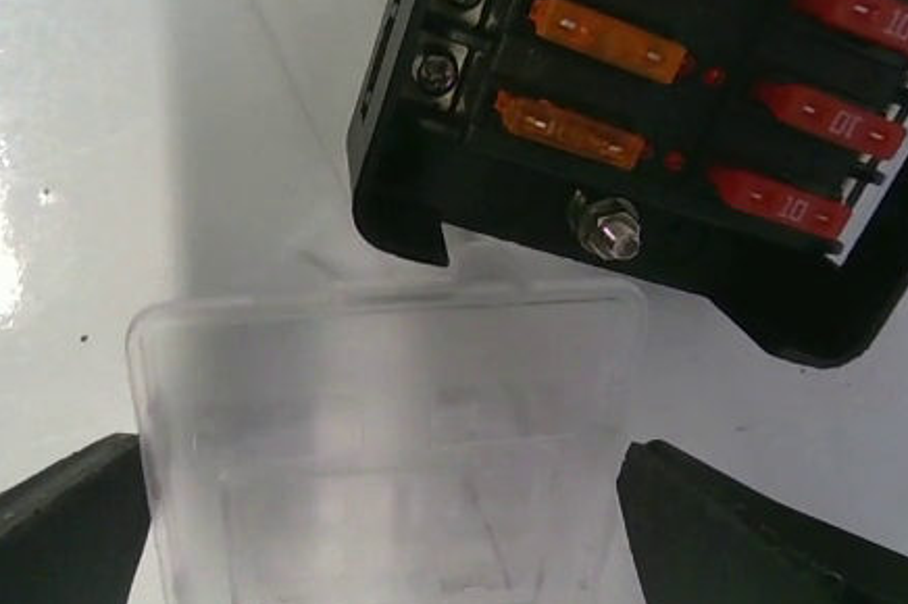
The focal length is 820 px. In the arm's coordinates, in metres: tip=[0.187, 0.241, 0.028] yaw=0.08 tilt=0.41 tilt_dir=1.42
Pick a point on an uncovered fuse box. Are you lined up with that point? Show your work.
Uncovered fuse box: pixel (727, 78)
Going straight down, the gripper lands at: (367, 407)
Offset right in the picture ≈ 0.048 m
Offset up in the picture ≈ 0.067 m
Picture right, in the arm's axes = (cos(yaw), sin(yaw)) = (cos(0.08), sin(0.08)) = (0.997, 0.080)
Picture up, in the arm's axes = (-sin(yaw), cos(yaw)) = (-0.080, 0.997)
Move = offset right · picture right + offset up · picture up = 0.048 · (0.997, 0.080) + 0.067 · (-0.080, 0.997) = (0.042, 0.071) m
Target = tip + move = (0.187, 0.241) + (0.042, 0.071) = (0.229, 0.312) m
Distance to move = √(0.042² + 0.071²) = 0.082 m
Lined up (within 0.02 m)? 0.082 ≥ 0.02, so no
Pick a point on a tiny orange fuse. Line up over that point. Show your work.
Tiny orange fuse: pixel (544, 121)
Going straight down, the gripper lands at: (367, 407)
Offset right in the picture ≈ 0.021 m
Offset up in the picture ≈ 0.063 m
Picture right, in the arm's axes = (cos(yaw), sin(yaw)) = (cos(0.08), sin(0.08)) = (0.997, 0.080)
Picture up, in the arm's axes = (-sin(yaw), cos(yaw)) = (-0.080, 0.997)
Move = offset right · picture right + offset up · picture up = 0.021 · (0.997, 0.080) + 0.063 · (-0.080, 0.997) = (0.016, 0.064) m
Target = tip + move = (0.187, 0.241) + (0.016, 0.064) = (0.203, 0.305) m
Distance to move = √(0.016² + 0.064²) = 0.066 m
Lined up before the move (within 0.02 m)? 0.066 ≥ 0.02, so no
